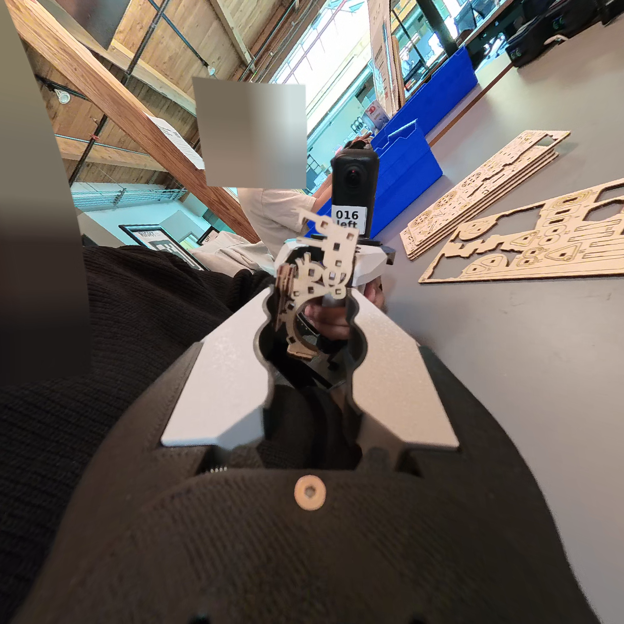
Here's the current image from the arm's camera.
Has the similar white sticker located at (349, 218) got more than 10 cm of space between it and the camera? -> Yes
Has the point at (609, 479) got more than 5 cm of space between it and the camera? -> Yes
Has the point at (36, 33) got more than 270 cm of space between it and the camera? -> No
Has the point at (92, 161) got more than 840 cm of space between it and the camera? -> No
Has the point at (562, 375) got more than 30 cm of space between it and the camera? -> No
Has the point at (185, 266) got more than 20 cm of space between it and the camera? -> Yes
